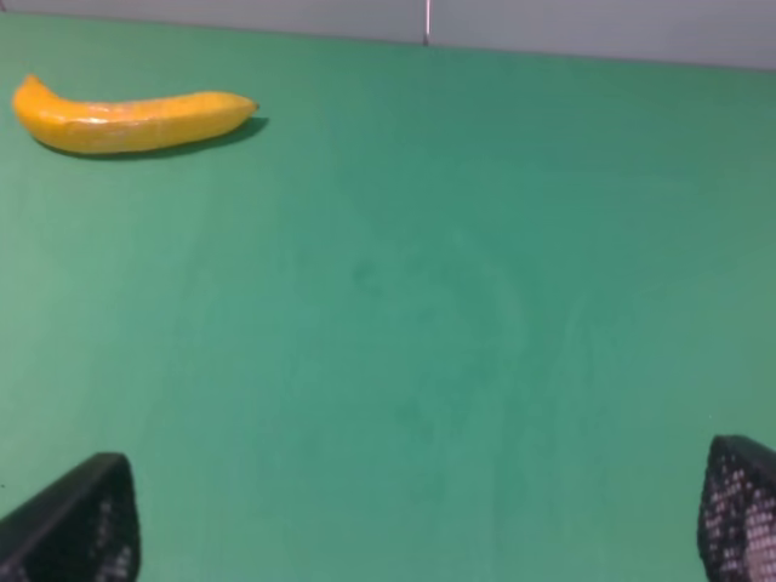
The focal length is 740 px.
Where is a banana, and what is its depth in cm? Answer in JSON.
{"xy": [127, 121], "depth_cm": 54.1}
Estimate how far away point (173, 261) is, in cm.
49.5
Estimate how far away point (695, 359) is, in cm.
44.7
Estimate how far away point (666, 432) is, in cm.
41.3
